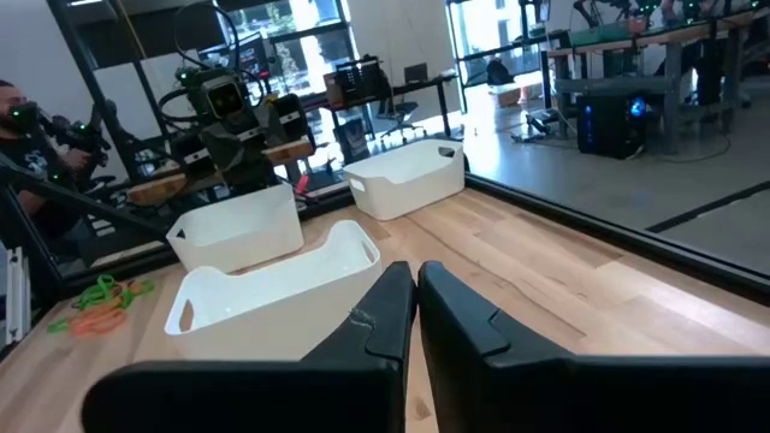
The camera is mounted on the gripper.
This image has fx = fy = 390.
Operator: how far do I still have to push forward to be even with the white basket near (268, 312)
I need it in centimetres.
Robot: Roughly 18.5 cm.
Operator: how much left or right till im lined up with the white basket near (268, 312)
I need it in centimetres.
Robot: Approximately 10.8 cm left.
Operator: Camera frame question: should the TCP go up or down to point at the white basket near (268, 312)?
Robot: I'd say down.
